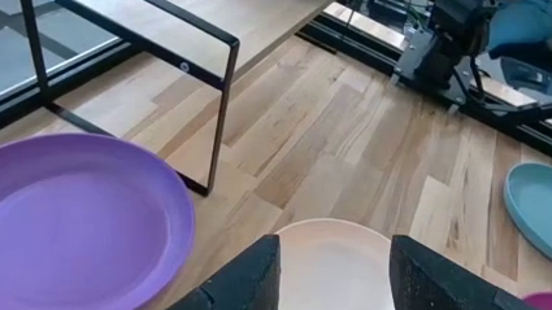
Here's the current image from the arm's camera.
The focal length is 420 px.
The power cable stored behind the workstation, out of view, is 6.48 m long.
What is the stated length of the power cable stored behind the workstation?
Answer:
The power cable is stated to be 6.48 m long.
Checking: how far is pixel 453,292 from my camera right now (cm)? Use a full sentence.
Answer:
From the lens, pixel 453,292 is about 7.0 cm away.
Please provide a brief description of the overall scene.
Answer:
The view shows a wood-patterned surface with round, plate-like items in several colours, including a large purple one at the left. A black metal frame supporting a light-coloured board stands at the upper left, and dark mechanical equipment is visible at the upper right. The dark fingers of a gripper extend into the view from the bottom.
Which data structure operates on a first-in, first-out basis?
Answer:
A queue
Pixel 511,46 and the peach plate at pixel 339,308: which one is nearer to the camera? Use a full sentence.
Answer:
In the depth comparison of pixel 511,46 and the peach plate at pixel 339,308, the closer one is the peach plate at pixel 339,308.
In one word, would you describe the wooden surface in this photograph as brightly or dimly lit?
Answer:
Brightly
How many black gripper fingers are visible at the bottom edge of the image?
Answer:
Two black gripper fingers are visible.
